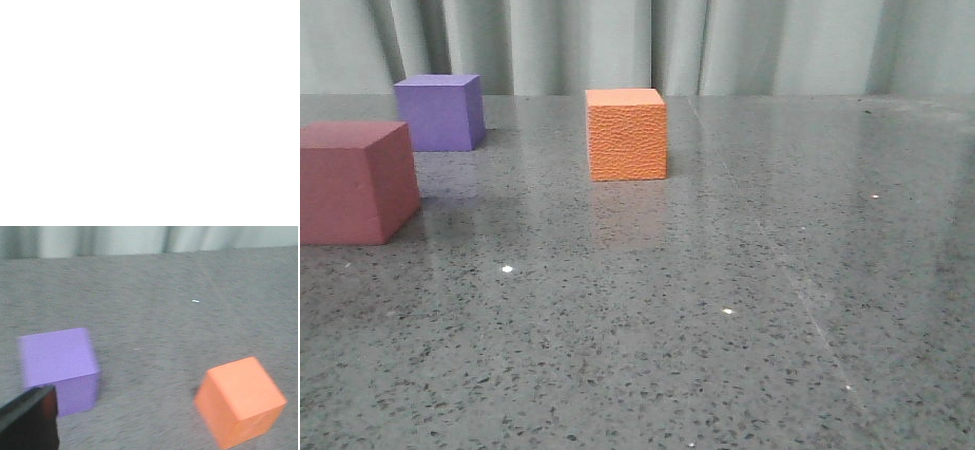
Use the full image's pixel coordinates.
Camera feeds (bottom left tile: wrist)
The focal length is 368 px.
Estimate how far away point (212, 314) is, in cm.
52.9
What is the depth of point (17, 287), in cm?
48.5
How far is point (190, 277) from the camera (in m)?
0.585
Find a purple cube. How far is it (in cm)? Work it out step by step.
Pixel: (60, 368)
Edge pixels: (55, 331), (67, 414)
Size in the image = √((67 − 55)² + (414 − 331)²) = 84 px
Actual size ≈ 8.3 cm
Depth = focal length × actual size ÷ size in the image = 368 × 8.3 ÷ 84 = 36.4 cm
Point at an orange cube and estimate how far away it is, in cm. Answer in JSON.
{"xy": [239, 400], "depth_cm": 35.3}
